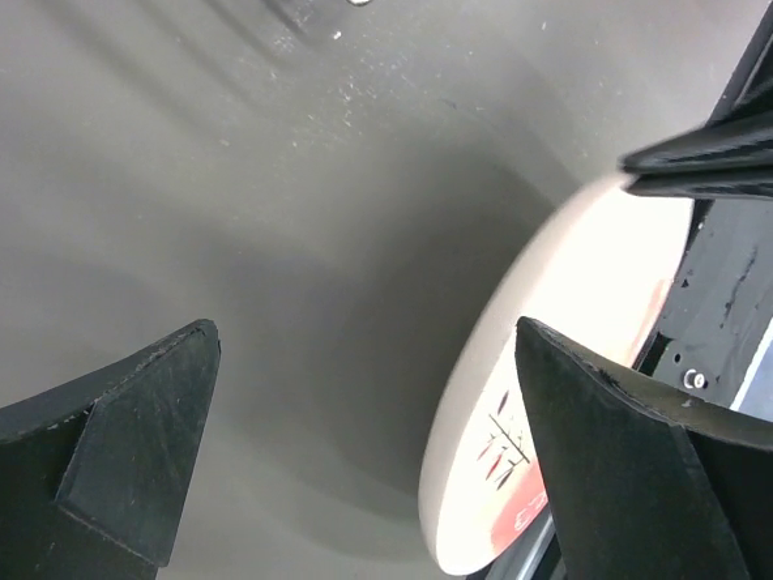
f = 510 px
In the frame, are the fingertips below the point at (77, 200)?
Yes.
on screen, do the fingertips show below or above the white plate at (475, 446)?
Above.
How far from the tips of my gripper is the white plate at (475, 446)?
7 cm.
